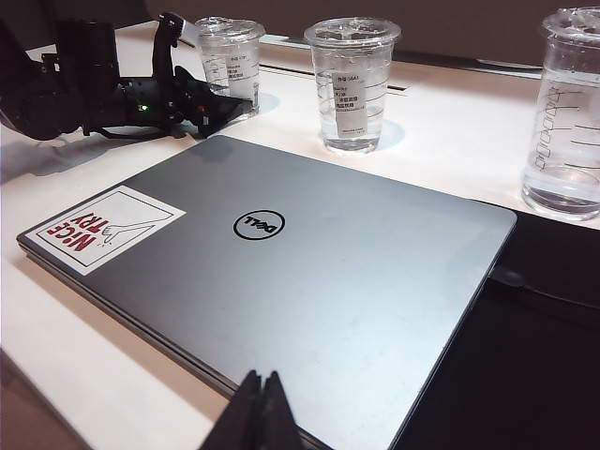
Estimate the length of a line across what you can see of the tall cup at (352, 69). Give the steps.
True span ≈ 13.6 cm
Endpoints: (352, 18), (352, 153)
Apparent span = 153 − 18 = 135 px
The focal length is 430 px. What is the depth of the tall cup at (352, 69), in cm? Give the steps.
Depth = focal length × true span ÷ apparent span = 430 × 13.6 ÷ 135 = 43.3 cm
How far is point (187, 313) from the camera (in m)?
0.259
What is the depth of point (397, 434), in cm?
19.1
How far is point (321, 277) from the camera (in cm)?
27.7
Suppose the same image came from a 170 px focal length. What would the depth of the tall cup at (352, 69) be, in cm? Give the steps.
Depth = focal length × true span ÷ apparent span = 170 × 13.6 ÷ 135 = 17.1 cm
